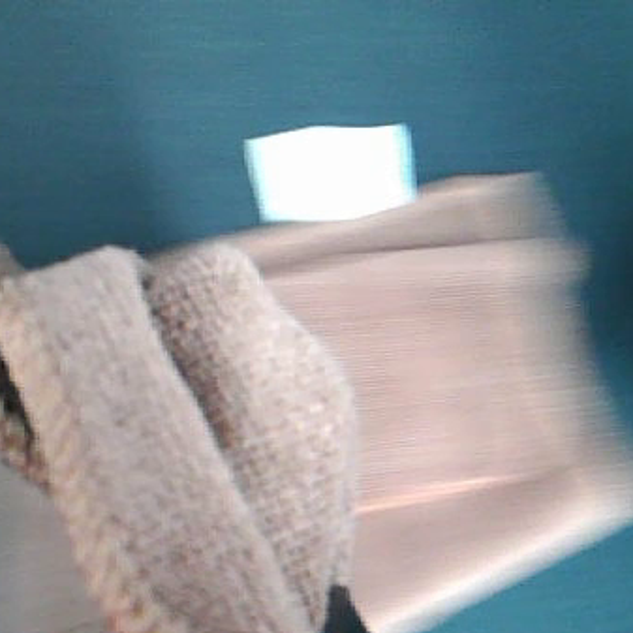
1. The tag — depth? Spell it out.
twelve inches
